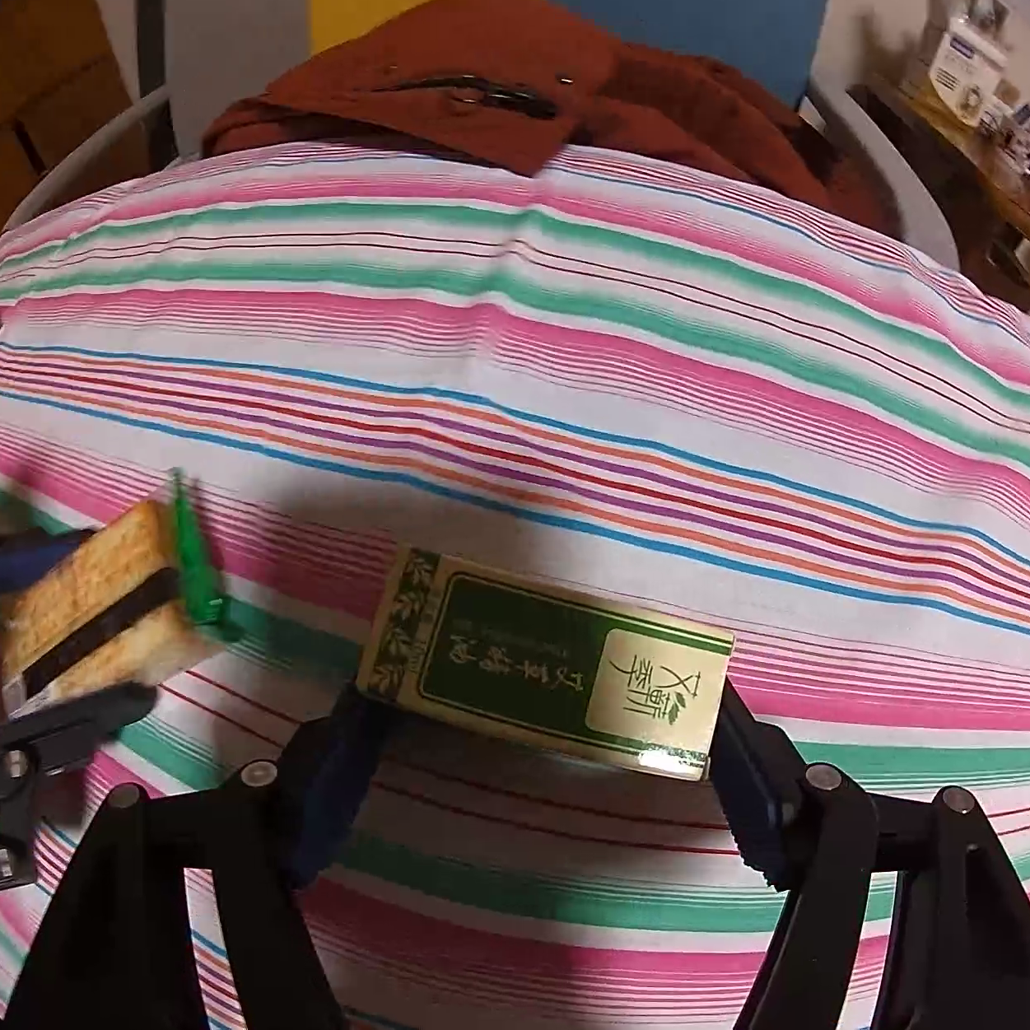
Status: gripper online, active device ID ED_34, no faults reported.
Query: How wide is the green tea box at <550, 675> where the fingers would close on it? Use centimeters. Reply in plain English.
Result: roughly 3.0 cm
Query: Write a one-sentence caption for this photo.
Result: A black gripper holds a small green and gold box above a colourful striped cloth.
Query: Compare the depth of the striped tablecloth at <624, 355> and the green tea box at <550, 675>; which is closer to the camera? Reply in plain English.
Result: Looks like the green tea box.
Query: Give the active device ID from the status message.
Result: ED_34
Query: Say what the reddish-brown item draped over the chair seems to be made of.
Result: Fabric
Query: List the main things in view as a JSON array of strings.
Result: ["small green and gold box", "striped cloth", "black gripper jaws", "reddish-brown garment", "chair", "blurry tan object with a dark stripe", "green object"]
